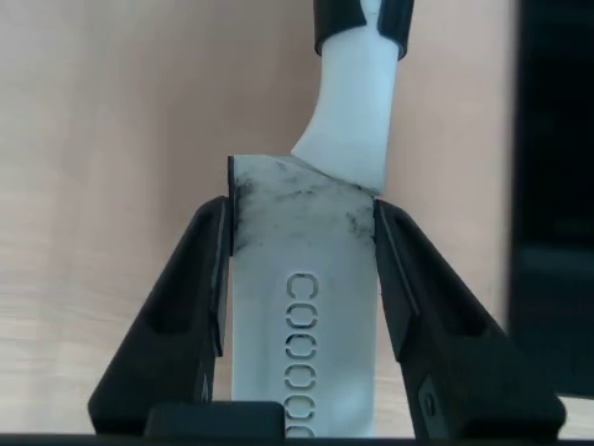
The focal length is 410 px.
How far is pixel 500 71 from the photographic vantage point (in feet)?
0.651

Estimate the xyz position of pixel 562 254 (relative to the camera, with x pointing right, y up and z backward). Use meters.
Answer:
(0.122, -0.014, -0.192)

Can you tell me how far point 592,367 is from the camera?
18.8 centimetres

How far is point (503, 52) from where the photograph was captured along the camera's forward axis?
20.0cm

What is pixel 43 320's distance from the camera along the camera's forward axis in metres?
0.160

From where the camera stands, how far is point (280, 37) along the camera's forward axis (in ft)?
0.617

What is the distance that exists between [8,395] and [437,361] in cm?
16.8

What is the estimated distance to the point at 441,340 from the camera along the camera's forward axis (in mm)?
80

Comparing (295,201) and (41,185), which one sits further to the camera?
(41,185)

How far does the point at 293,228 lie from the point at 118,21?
0.140 metres

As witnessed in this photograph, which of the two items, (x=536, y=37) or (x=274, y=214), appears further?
(x=536, y=37)

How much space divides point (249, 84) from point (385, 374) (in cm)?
14.2

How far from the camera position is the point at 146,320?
8.1 cm

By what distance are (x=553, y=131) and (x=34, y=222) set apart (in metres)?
0.240

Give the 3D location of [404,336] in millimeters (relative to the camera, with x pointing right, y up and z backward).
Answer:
(24, -26, -93)

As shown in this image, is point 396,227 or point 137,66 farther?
point 137,66

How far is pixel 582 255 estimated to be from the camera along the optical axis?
0.633 feet

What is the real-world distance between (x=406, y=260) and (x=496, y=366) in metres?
0.032

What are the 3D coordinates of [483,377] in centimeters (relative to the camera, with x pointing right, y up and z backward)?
(3.3, -2.7, -7.3)

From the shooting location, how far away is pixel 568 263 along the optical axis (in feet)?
0.629

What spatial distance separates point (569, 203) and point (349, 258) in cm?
13.6
